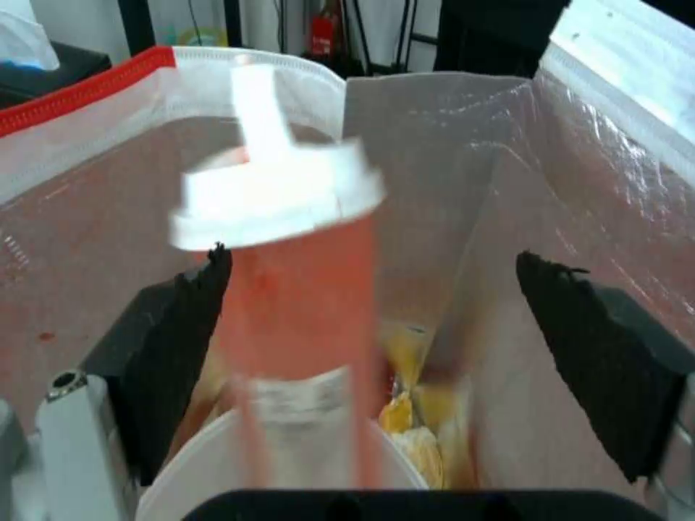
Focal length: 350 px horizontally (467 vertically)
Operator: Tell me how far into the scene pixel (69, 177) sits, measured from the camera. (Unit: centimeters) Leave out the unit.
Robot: 15.7
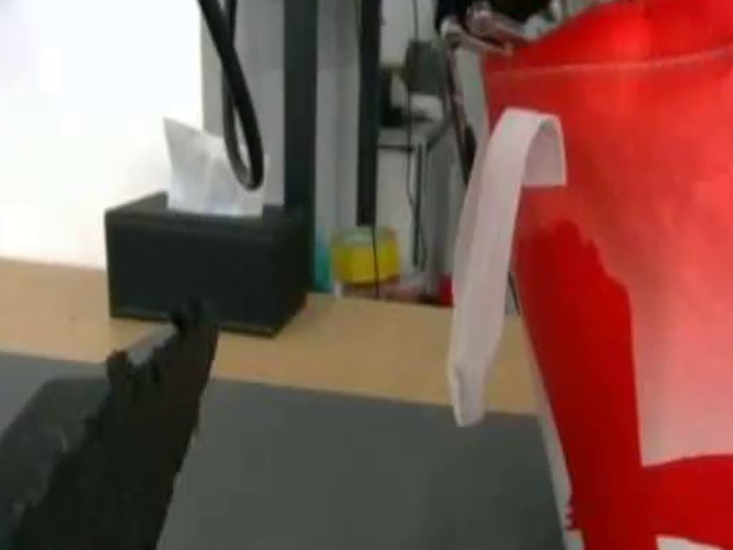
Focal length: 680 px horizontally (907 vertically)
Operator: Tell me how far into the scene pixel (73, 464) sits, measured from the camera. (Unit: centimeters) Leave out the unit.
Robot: 8.6
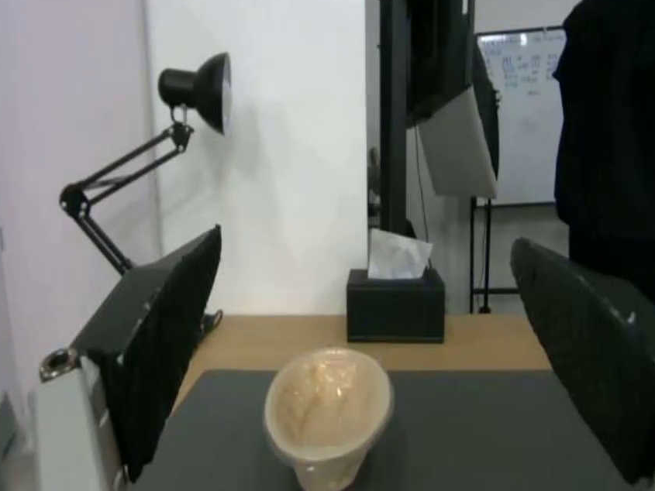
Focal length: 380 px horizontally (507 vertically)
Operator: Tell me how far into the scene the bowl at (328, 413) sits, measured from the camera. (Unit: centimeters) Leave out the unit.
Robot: 51.5
